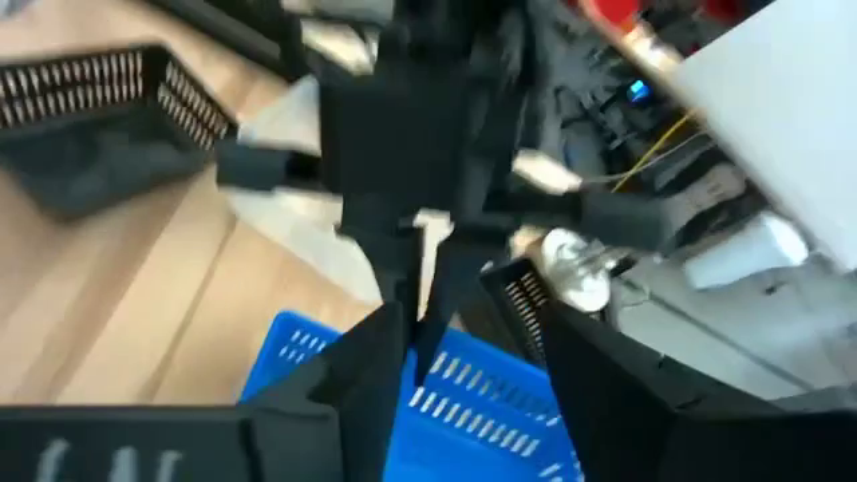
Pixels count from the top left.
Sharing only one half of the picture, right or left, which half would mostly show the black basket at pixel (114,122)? left
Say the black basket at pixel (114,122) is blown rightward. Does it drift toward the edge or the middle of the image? the middle
